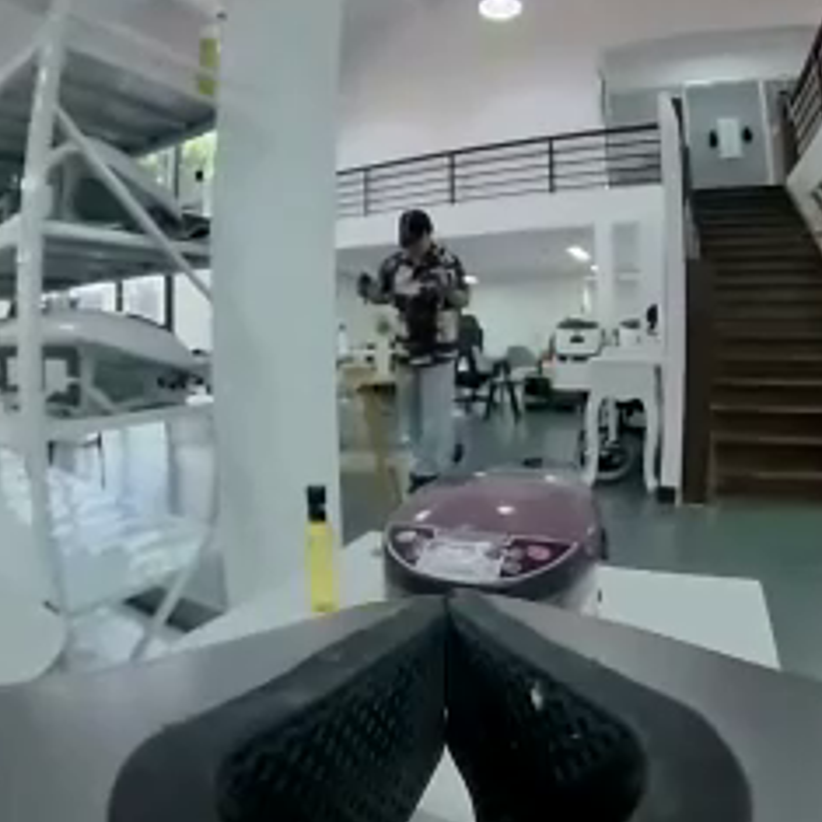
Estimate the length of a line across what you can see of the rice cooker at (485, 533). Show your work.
Real size ≈ 25.4 cm
Endpoints: (383, 533), (603, 533)
Apparent size = 603 − 383 = 220 px
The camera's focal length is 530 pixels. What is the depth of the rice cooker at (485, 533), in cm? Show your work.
Distance = focal length × real size ÷ apparent size = 530 × 25.4 ÷ 220 = 61.2 cm
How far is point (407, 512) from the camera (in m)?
0.633
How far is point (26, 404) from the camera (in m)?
0.872
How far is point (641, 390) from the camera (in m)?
2.929
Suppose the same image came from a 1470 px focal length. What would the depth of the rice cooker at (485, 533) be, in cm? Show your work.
Distance = focal length × real size ÷ apparent size = 1470 × 25.4 ÷ 220 = 169.7 cm
